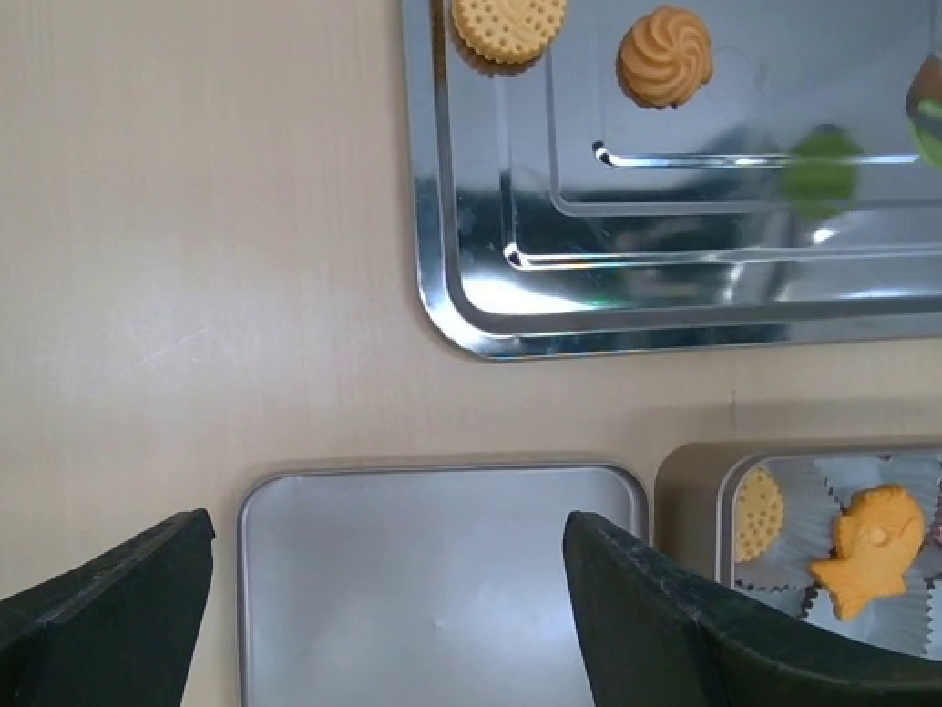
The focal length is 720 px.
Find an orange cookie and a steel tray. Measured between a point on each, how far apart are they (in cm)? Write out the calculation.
Orange cookie: pixel (877, 532), depth ≈ 30.8 cm
Steel tray: pixel (589, 223), depth ≈ 32.1 cm
Offset in the image plane ≈ 18.5 cm
Depth offset = 32.1 - 30.8 = 1.3 cm
Distance = sqrt(offset in the image plane^2 + depth offset^2) = sqrt(18.5^2 + 1.3^2) = 18.5 cm
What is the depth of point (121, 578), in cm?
10.4
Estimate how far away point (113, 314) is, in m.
0.29
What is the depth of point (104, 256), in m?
0.29
